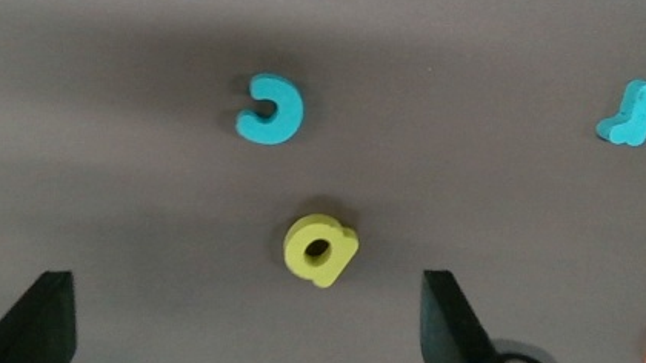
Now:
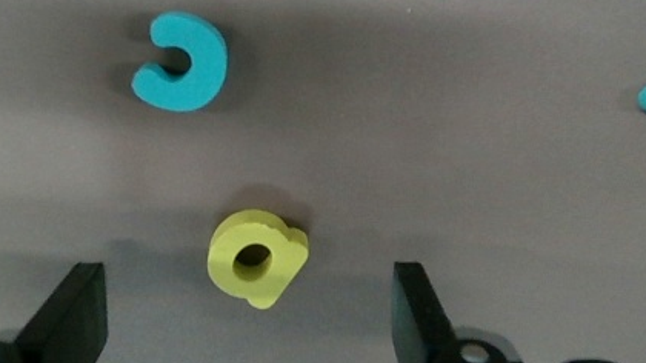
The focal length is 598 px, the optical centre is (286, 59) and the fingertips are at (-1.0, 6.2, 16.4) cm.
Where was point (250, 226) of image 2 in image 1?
[316, 226]
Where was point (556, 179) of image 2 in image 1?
[537, 188]
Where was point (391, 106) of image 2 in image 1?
[418, 136]
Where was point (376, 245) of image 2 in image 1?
[405, 238]
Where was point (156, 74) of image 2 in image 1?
[252, 118]
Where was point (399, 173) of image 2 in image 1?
[422, 184]
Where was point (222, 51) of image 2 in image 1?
[300, 103]
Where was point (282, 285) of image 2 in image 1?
[338, 270]
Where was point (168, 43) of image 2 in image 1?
[262, 97]
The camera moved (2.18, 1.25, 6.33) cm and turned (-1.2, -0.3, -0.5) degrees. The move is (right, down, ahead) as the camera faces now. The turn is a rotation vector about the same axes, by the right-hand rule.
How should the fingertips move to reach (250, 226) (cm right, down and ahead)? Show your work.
Same point in image 1: (316, 226)
Lens distortion: small
Without the rotation = (316, 226) rotated by (1.2, 0.3, 0.5) degrees = (318, 213)
Disparity in x = 318 - 250 = 68 px
Pixels from centre = 318 - 286 = 32 px
Depth = (focal length * move right - pixels from centre * move ahead) / disparity = (598 * 2.18 - 32 * 6.33) / 68 = (1303.64 - 202.56) / 68 = 1101.08 / 68 = 16.2 cm
Right of the camera = (x - centre x) * depth / focal length = (250 - 286) * 16.2 / 598 = -1.0 cm
Down from the camera = (y - centre y) * depth / focal length = (226 - 59) * 16.2 / 598 = 4.5 cm
From the fingertips = (right, down, depth) - fingertips = (-1.0, 4.5, 16.2) - (-1.0, 6.2, 16.4) = (0.0, -1.7, -0.2) cm
If I closed now, would that point be between the fingertips? maybe
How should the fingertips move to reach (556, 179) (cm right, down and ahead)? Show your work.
Same point in image 1: (537, 188)
Lens distortion: small
Without the rotation = (537, 188) rotated by (1.2, 0.3, 0.5) degrees = (539, 177)
Disparity in x = 539 - 556 = -17 px
Pixels from centre = 539 - 286 = 253 px
Depth = (focal length * move right - pixels from centre * move ahead) / disparity = (598 * 2.18 - 253 * 6.33) / (-17) = (1303.64 - 1601.49) / (-17) = -297.85 / (-17) = 17.5 cm
Right of the camera = (x - centre x) * depth / focal length = (556 - 286) * 17.5 / 598 = 7.9 cm
Down from the camera = (y - centre y) * depth / focal length = (179 - 59) * 17.5 / 598 = 3.5 cm
From the fingertips = (right, down, depth) - fingertips = (7.9, 3.5, 17.5) - (-1.0, 6.2, 16.4) = (8.9, -2.7, 1.1) cm
If I closed now, would that point be between the fingertips? no
